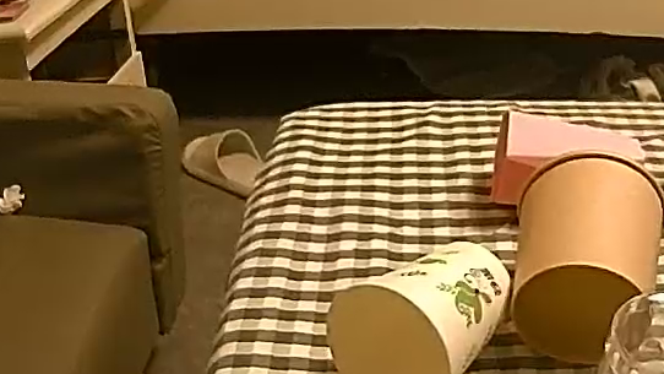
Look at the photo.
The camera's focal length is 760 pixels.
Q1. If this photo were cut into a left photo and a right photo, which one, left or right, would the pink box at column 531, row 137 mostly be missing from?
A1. Left.

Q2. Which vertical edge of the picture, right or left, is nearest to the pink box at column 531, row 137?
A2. Right.

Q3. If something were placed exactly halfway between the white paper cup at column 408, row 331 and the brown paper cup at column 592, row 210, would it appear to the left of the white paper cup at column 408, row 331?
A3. No.

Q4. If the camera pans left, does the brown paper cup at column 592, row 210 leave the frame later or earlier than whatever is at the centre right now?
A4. Earlier.

